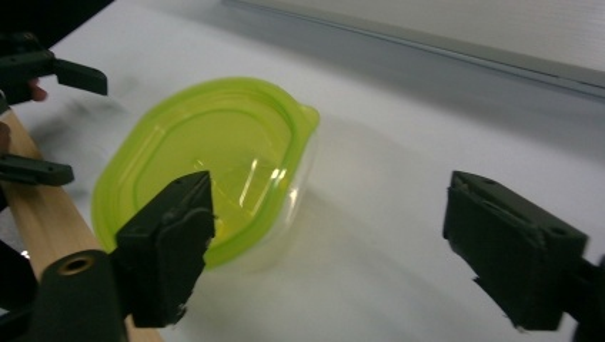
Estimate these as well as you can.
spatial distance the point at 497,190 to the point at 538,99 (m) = 0.140
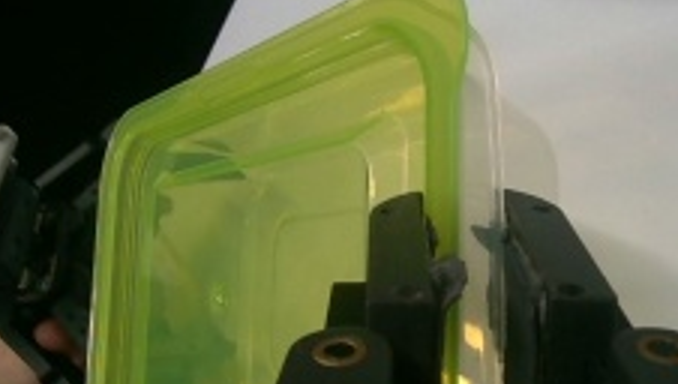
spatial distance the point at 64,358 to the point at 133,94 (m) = 0.947
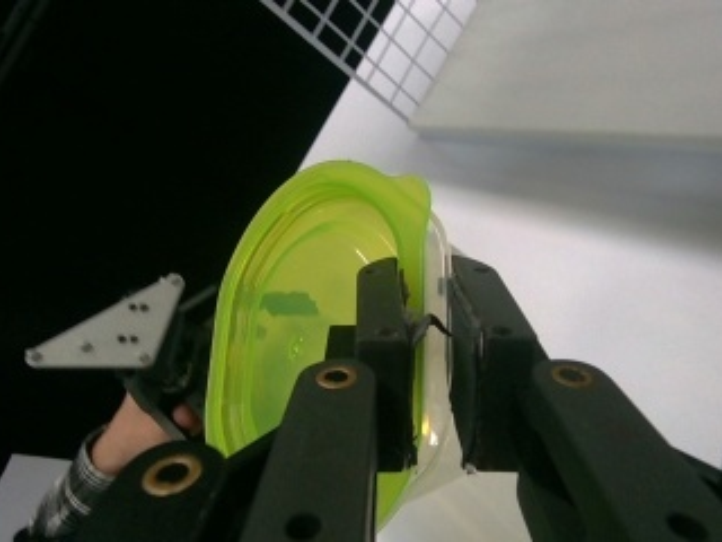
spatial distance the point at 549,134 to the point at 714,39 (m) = 0.084
